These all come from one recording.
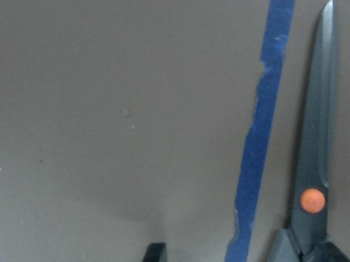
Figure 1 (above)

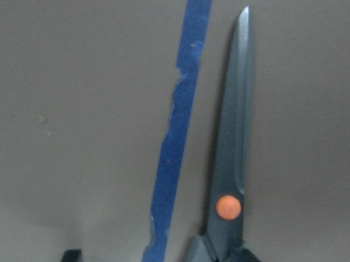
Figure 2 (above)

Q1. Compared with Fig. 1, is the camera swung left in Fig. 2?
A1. no

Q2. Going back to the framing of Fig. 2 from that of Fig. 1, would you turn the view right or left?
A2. right

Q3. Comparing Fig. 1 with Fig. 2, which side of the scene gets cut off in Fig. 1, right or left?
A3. right

